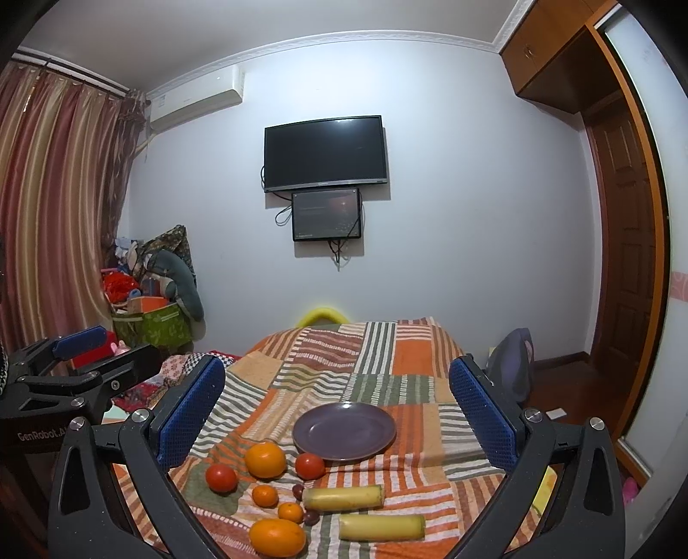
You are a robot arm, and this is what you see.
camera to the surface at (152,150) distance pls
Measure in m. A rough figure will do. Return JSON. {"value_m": 1.62}
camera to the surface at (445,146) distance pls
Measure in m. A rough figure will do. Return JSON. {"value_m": 1.39}
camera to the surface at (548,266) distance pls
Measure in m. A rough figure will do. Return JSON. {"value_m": 1.41}
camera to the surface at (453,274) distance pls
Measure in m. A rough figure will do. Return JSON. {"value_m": 1.51}
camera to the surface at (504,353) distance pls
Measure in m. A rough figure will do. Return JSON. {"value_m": 1.32}
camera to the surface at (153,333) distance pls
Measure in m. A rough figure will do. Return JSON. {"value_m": 1.32}
